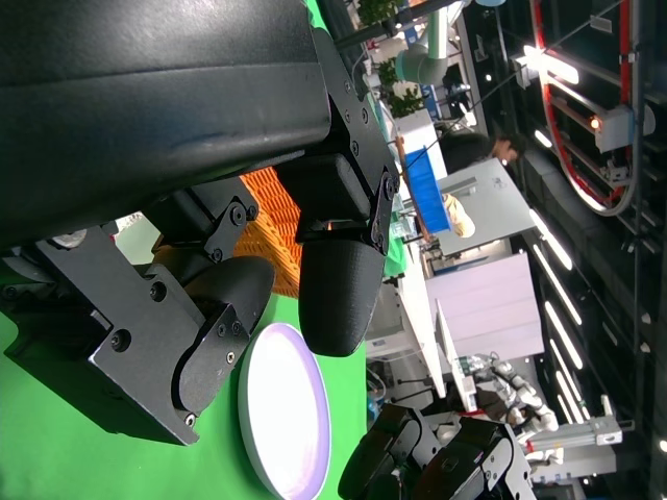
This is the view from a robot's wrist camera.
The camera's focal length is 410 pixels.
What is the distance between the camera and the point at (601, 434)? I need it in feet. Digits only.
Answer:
7.8
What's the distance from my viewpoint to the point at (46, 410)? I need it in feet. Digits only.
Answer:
0.8
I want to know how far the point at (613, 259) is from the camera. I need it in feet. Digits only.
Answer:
14.4
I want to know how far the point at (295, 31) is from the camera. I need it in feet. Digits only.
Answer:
0.3
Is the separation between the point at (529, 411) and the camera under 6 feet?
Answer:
No
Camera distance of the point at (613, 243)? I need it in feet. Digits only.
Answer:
14.8
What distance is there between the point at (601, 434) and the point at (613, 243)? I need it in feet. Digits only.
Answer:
9.3
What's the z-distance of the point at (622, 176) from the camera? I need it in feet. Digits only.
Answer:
12.9
